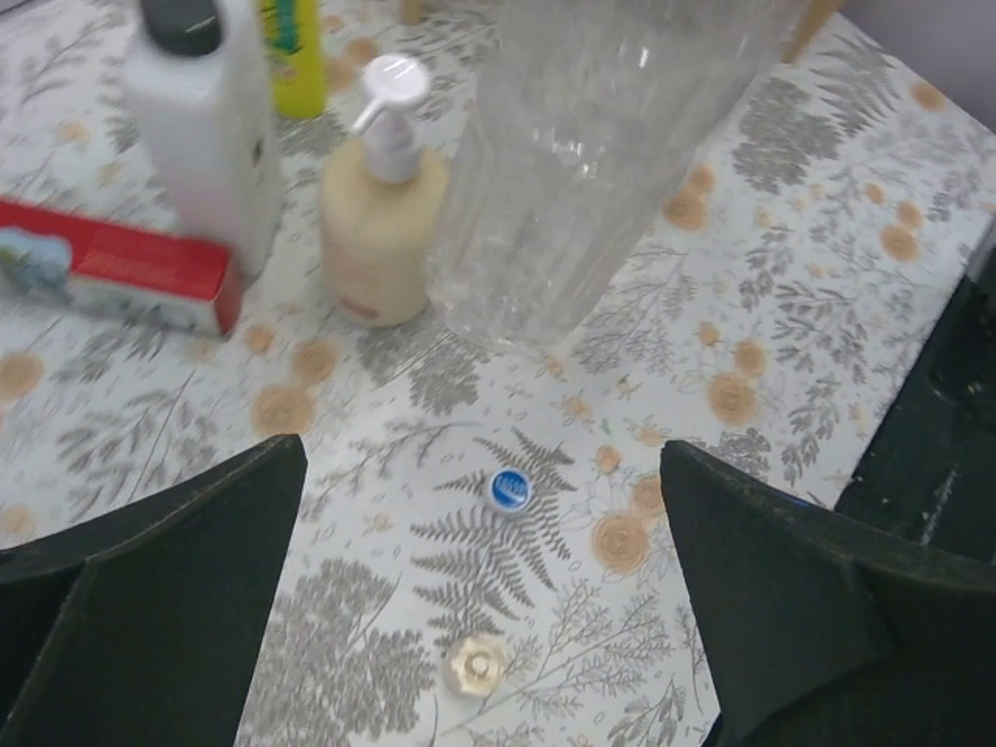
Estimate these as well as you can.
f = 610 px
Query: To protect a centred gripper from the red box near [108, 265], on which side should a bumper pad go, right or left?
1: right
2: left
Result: 2
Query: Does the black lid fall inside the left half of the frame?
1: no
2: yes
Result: 2
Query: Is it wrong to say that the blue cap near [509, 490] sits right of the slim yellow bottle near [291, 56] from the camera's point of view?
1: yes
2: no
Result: 2
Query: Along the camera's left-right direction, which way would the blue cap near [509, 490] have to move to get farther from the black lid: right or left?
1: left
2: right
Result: 2
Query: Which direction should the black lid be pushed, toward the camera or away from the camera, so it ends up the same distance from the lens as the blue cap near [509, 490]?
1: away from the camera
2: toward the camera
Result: 1
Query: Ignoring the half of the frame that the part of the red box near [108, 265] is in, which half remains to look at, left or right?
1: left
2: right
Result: 2
